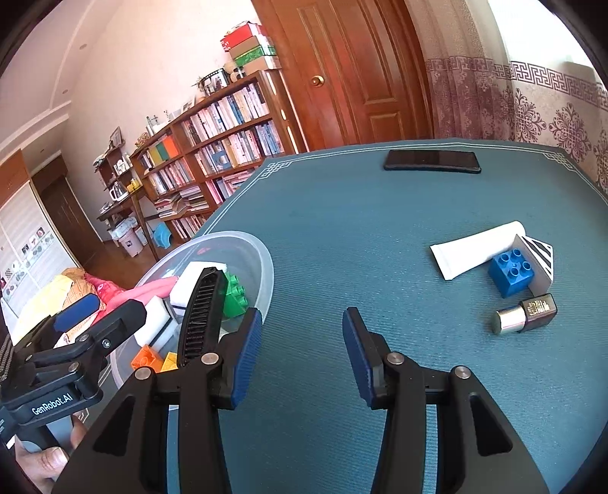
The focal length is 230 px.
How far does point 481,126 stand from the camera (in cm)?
48.4

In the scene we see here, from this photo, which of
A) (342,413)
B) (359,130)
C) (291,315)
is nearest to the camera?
(342,413)

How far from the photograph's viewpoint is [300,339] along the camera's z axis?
181mm

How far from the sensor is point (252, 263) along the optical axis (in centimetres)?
23.8

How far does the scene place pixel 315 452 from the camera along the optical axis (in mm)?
110

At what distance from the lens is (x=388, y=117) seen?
3.424 ft

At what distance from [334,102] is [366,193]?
42.74 inches

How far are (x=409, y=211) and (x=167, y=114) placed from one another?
2037mm

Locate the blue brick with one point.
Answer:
(510, 270)

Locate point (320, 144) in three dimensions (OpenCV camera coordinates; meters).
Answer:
(0.126, -0.660, 1.308)

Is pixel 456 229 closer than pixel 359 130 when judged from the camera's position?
Yes

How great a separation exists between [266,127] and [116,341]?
135.2cm

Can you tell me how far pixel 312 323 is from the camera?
188 millimetres

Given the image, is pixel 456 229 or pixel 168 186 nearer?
pixel 456 229

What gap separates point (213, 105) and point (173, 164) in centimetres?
69.1

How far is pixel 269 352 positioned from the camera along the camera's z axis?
0.590ft

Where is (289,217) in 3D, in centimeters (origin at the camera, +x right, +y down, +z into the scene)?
(-1.5, -5.2, 33.1)

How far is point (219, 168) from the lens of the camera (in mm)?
1501
